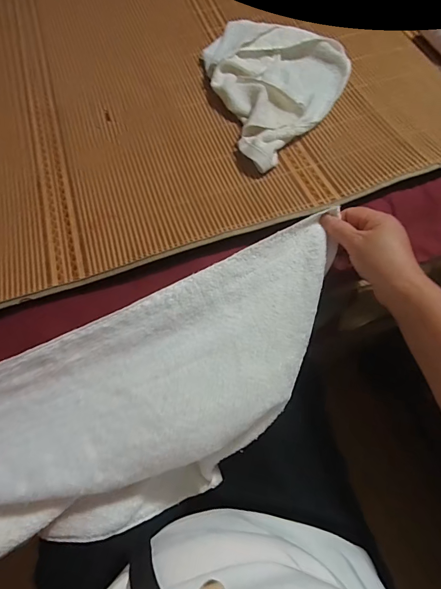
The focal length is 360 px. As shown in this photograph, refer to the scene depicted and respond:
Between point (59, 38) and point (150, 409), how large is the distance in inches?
30.14

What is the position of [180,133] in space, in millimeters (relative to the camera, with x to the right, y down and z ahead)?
(-66, -263, 597)

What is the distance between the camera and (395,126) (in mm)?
558

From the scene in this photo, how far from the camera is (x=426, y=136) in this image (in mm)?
538

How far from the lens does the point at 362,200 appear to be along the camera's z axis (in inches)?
19.55

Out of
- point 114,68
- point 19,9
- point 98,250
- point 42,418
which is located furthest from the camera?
point 19,9

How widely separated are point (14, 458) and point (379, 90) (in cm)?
72.9

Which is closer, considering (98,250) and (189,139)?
(98,250)

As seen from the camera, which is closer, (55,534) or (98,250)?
(55,534)

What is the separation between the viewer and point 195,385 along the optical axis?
15.23 inches

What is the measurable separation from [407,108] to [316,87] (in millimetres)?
150

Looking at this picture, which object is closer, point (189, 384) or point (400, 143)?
point (189, 384)

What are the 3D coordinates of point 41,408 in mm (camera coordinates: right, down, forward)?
(-186, 119, 381)

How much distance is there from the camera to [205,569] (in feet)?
0.895

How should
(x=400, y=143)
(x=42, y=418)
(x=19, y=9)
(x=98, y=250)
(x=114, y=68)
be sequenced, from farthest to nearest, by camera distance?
(x=19, y=9) → (x=114, y=68) → (x=400, y=143) → (x=98, y=250) → (x=42, y=418)

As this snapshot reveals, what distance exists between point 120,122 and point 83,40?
25.5cm

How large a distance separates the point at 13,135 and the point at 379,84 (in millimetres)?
610

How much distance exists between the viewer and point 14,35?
72.3 cm

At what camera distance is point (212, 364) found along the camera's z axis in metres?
0.392

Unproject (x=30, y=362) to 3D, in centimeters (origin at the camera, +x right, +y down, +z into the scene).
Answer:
(-18.9, 6.7, 36.3)

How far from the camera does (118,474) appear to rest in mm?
373

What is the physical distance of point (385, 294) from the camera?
366 millimetres

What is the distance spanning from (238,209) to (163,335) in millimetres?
209
